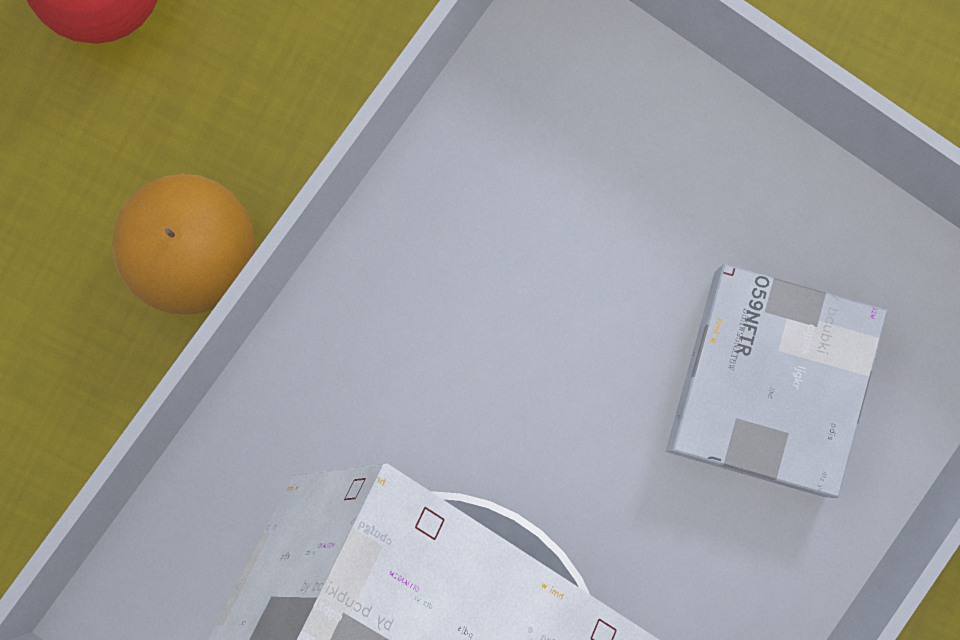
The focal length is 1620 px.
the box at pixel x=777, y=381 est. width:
0.08 m
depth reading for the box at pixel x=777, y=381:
0.70 m
